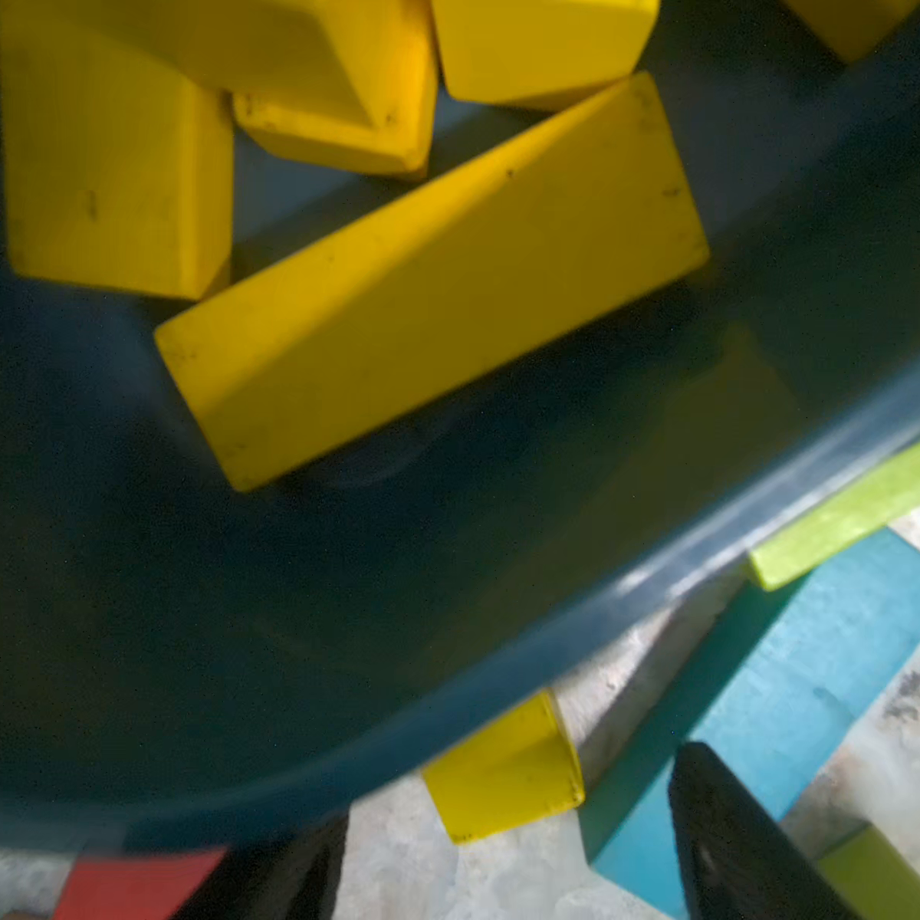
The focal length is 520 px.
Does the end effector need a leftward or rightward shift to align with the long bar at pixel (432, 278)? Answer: left
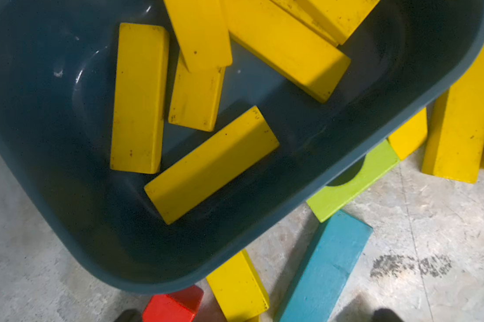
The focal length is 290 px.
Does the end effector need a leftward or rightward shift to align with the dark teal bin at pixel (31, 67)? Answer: left
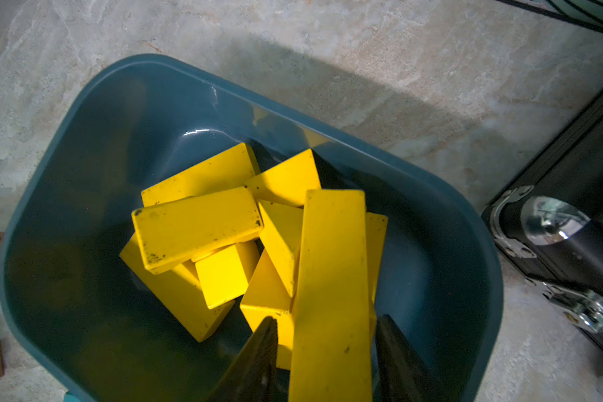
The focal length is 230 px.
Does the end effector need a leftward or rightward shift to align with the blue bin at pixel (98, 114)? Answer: left
